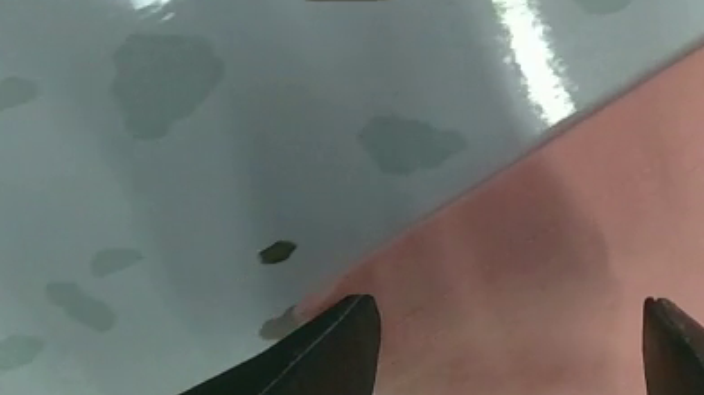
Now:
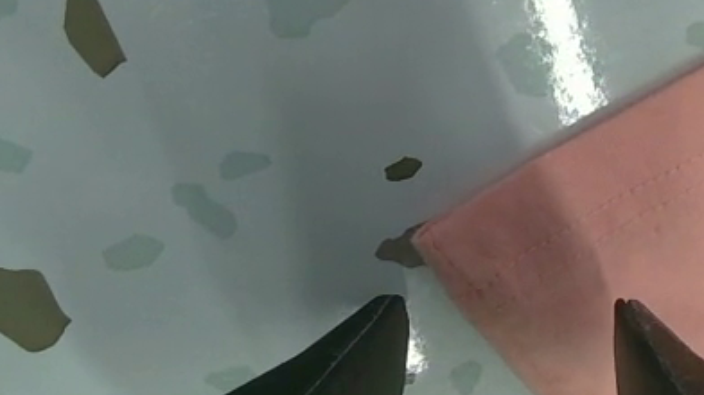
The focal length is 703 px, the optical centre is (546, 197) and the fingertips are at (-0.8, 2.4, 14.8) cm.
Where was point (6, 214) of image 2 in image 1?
out of view
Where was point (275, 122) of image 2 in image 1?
[142, 218]
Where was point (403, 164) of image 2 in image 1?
[276, 247]
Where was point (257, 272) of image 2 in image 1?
[140, 359]
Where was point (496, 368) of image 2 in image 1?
out of view
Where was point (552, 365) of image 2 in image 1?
out of view
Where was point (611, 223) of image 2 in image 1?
[496, 282]
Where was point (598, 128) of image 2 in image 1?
[472, 194]
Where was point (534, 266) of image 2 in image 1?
[422, 328]
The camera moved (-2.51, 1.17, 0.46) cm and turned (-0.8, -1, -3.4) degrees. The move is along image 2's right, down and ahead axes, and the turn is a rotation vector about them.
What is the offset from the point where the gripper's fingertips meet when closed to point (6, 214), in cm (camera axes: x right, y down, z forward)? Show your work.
In image 1: out of view, so can't triangulate
Estimated depth ≈ 12.9 cm
Right of the camera ≈ -10.1 cm
Down from the camera ≈ 0.3 cm
Offset = (right, down, depth) - fingertips = (-10.1, 0.3, 12.9) - (-0.8, 2.4, 14.8) = (-9.3, -2.1, -1.9) cm
Between the fingers? no
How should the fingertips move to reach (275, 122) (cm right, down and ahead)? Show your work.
In image 1: (142, 218)
Lens distortion: small
Corrected for the turn = (142, 218) rotated by (0.8, 1, 3.4) degrees = (158, 185)
Shift in x = 158 - 275 = -117 px
Pixels from centre = 158 - 546 = -388 px
Depth = (focal length · move right - pixels from centre · move ahead) / shift = (703 · (-2.51) - (-388) · 0.46) / (-117) = (-1764.53 - (-178.48)) / (-117) = -1586.05 / (-117) = 13.6 cm
Right of the camera = (x - centre x) · depth / focal length = (275 - 546) · 13.6 / 703 = -5.2 cm
Down from the camera = (y - centre y) · depth / focal length = (122 - 197) · 13.6 / 703 = -1.5 cm
Offset = (right, down, depth) - fingertips = (-5.2, -1.5, 13.6) - (-0.8, 2.4, 14.8) = (-4.4, -3.9, -1.2) cm
Between the fingers? no
